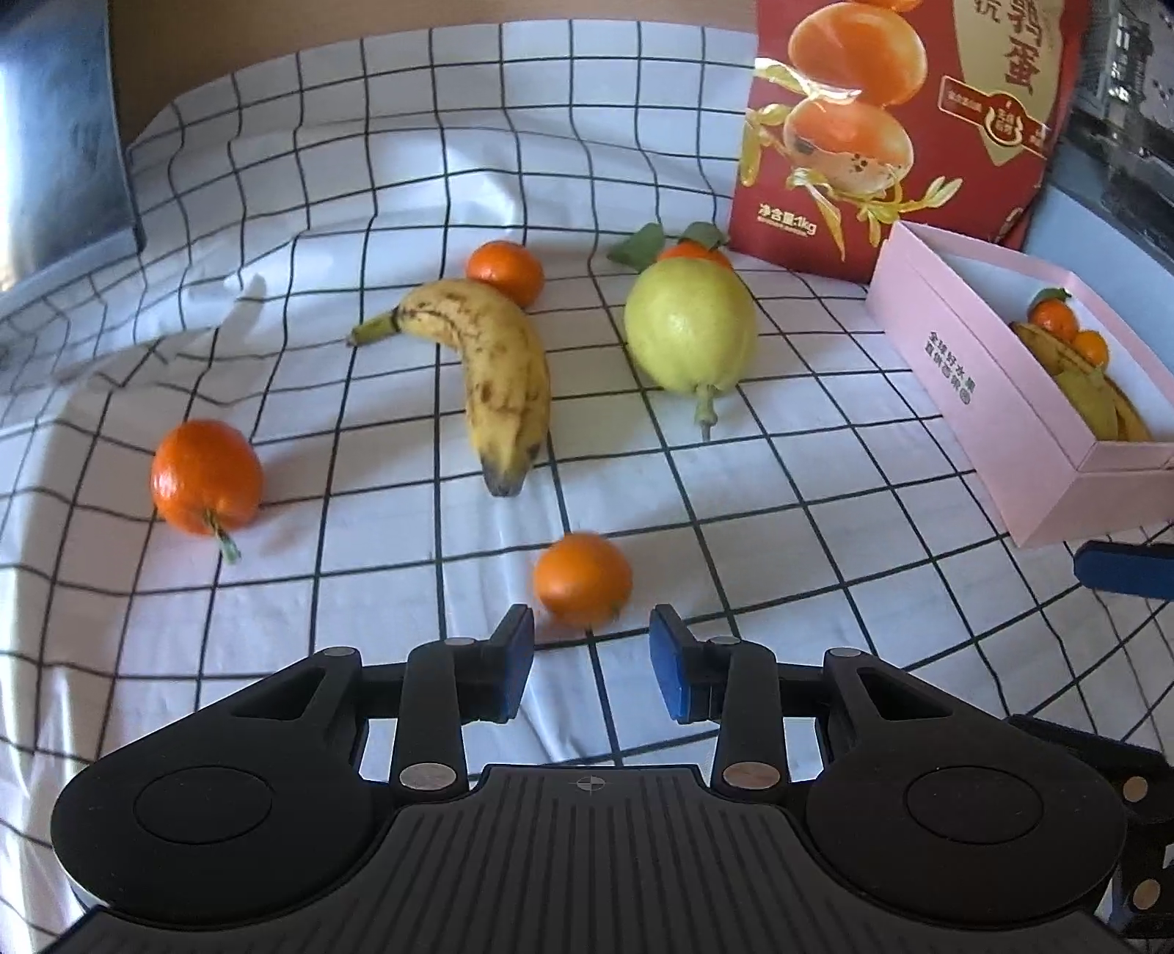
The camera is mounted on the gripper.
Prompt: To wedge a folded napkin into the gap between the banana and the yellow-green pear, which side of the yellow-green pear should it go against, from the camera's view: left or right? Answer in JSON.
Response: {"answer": "left"}

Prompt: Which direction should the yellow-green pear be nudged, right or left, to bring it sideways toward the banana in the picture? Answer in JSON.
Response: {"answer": "left"}

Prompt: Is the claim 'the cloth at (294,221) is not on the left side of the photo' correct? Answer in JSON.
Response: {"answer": "no"}

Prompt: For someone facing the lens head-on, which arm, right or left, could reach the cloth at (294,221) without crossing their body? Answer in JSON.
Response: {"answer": "right"}

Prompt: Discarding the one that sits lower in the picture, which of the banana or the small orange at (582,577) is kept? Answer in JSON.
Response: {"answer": "the banana"}

